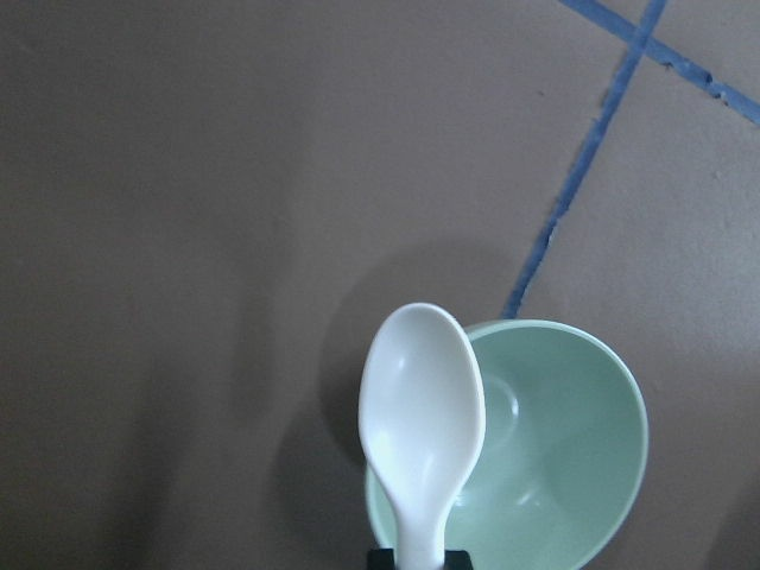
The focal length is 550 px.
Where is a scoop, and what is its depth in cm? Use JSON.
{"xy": [420, 417], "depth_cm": 15.7}
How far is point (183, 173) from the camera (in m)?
0.252
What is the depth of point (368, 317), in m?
0.281
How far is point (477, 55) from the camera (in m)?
0.272
